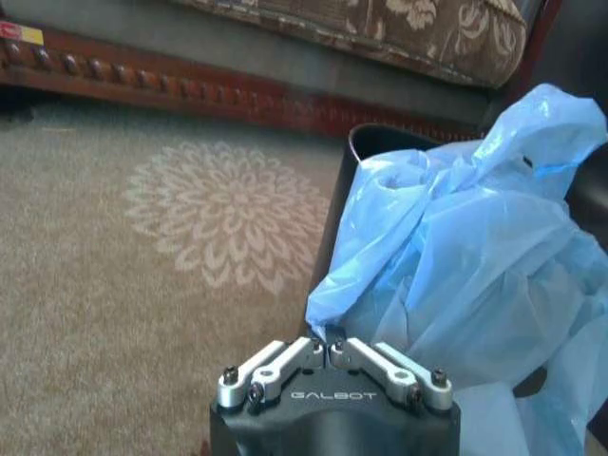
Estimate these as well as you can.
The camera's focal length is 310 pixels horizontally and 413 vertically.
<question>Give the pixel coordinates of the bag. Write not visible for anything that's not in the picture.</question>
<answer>(446, 265)</answer>
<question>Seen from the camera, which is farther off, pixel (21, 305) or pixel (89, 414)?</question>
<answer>pixel (21, 305)</answer>
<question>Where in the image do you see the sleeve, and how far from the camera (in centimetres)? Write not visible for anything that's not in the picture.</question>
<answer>not visible</answer>
